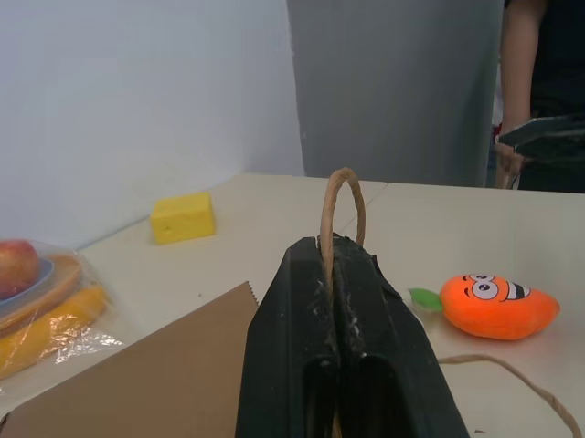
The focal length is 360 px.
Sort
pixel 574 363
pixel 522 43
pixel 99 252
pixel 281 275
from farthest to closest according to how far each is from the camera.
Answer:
pixel 522 43, pixel 99 252, pixel 574 363, pixel 281 275

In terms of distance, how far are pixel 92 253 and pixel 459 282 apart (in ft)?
1.85

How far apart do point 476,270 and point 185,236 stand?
17.02 inches

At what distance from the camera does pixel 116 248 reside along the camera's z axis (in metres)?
0.60

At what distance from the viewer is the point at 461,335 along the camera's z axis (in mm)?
322

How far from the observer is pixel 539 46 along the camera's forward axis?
2.668 feet

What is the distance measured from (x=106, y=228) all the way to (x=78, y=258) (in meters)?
0.20

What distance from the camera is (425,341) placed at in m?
0.06

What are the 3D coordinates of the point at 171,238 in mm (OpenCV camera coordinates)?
(-199, 29, 593)

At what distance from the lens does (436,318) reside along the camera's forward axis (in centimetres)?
34.6

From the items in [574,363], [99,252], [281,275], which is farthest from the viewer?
[99,252]

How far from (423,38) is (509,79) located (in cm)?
22.1

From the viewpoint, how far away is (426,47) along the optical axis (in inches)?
33.96

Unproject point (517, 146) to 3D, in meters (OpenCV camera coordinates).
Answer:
(0.175, -0.058, 0.274)

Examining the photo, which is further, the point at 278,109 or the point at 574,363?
the point at 278,109

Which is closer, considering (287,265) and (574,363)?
(287,265)

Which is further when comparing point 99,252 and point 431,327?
point 99,252

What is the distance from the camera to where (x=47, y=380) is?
1.107ft

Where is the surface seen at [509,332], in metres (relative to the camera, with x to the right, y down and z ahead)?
(0.182, 0.093, 0.296)

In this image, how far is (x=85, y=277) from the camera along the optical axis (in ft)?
1.46

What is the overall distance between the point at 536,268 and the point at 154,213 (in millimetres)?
548

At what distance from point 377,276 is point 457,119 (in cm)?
96.4

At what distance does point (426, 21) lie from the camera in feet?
2.77
